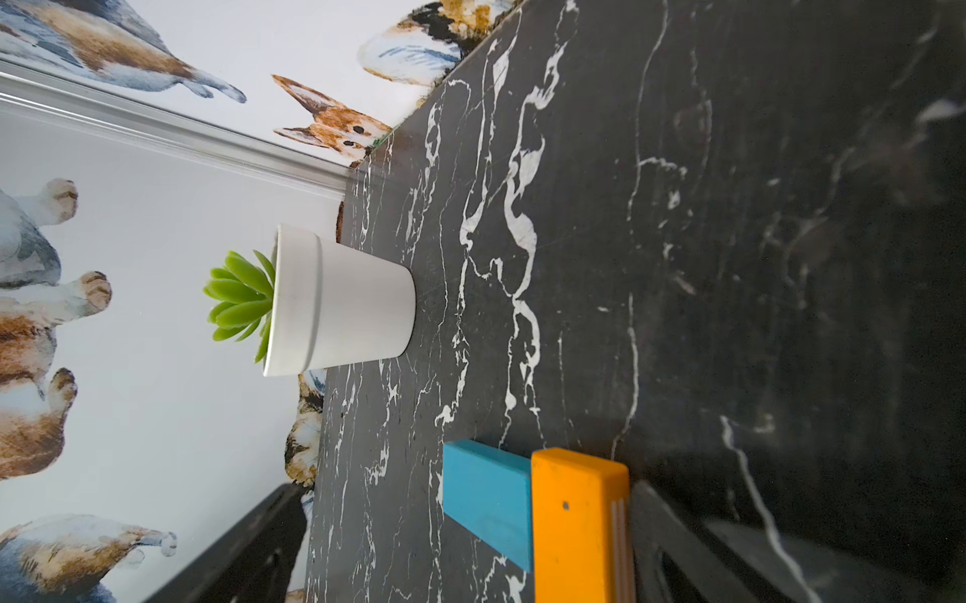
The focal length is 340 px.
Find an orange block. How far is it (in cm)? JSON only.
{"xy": [581, 486], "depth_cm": 8.9}
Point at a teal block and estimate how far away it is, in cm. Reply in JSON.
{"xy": [484, 474], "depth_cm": 12.5}
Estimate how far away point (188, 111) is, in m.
0.397
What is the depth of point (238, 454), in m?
0.481
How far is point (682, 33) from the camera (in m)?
0.094
